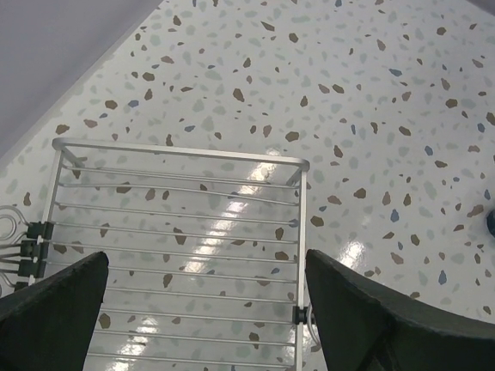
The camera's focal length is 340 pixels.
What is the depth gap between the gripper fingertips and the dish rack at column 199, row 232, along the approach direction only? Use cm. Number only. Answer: 18.9
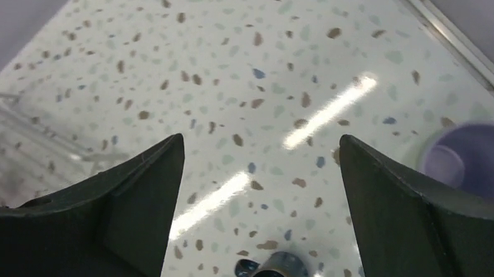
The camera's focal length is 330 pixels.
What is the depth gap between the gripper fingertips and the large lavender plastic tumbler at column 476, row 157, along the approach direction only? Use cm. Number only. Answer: 10.8
